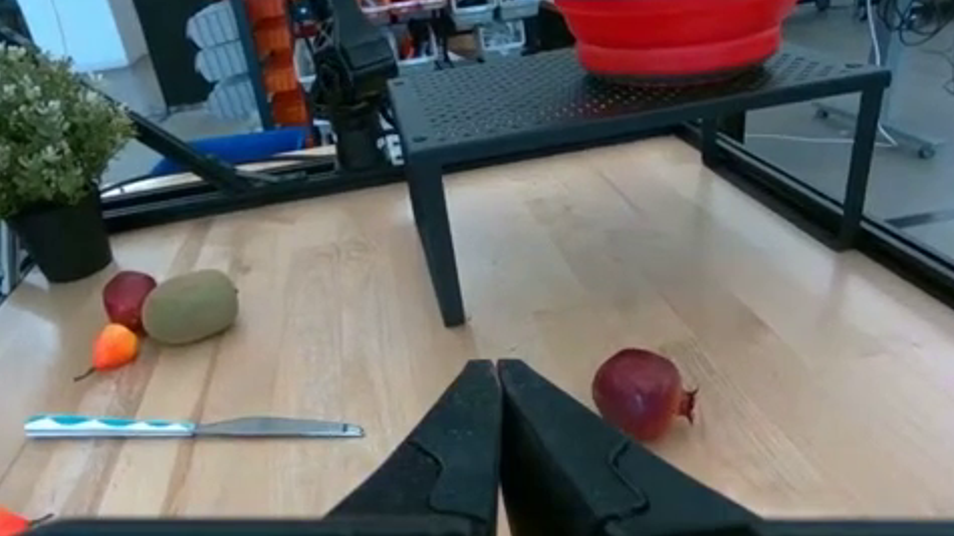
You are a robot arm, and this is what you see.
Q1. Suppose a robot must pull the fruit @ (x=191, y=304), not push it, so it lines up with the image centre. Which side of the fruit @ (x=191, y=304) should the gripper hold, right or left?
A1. right

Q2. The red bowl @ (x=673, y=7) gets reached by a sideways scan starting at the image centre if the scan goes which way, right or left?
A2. right

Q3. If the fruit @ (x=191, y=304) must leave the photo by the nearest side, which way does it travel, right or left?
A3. left

